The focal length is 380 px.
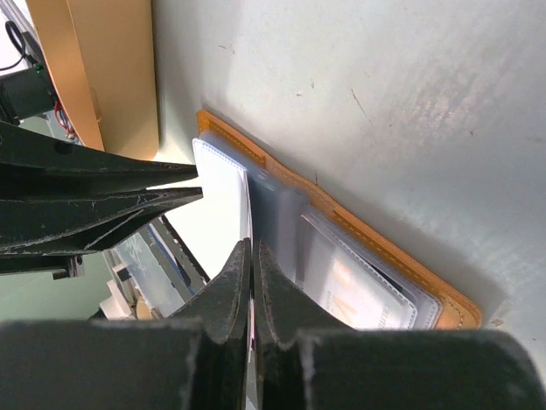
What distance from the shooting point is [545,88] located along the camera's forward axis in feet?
0.253

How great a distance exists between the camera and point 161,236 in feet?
1.374

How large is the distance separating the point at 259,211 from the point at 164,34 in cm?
11.1

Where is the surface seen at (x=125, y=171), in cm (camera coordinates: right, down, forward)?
(-8.1, -1.8, 20.3)

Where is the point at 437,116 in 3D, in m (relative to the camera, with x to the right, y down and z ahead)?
(0.042, -0.023, 0.098)

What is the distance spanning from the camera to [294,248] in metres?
0.172

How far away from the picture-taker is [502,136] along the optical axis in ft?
0.288

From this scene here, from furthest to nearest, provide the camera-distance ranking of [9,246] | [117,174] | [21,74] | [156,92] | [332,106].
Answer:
[21,74]
[156,92]
[117,174]
[9,246]
[332,106]

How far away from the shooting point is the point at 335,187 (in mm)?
144

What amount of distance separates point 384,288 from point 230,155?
0.304 ft

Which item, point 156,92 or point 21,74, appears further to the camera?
point 21,74

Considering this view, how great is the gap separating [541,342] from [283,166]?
0.106m

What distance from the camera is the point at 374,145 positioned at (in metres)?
0.119

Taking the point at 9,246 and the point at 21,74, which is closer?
the point at 9,246

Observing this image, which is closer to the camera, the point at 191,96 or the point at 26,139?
the point at 26,139

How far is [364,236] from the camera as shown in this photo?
139 millimetres

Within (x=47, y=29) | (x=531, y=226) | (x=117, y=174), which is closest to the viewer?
(x=531, y=226)

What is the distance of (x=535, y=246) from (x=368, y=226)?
0.174ft

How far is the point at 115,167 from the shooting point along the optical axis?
200mm

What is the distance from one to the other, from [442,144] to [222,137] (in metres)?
0.117

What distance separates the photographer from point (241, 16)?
0.143 m

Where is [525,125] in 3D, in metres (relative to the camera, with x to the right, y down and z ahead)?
(0.054, -0.017, 0.083)

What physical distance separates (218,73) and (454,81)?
11.2 cm
